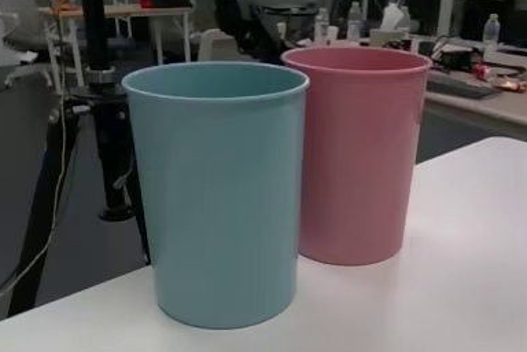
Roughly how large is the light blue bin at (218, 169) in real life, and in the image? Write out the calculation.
True size ≈ 26.7 cm
Edge pixels: (216, 62), (216, 327)
Size in pixels = 327 − 62 = 265 px
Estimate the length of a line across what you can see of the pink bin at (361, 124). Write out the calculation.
True size ≈ 26.5 cm
Edge pixels: (356, 48), (356, 264)
Size in pixels = 264 − 48 = 216 px
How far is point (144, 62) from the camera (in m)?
6.052
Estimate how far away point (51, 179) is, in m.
0.844
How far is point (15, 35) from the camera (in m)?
5.220
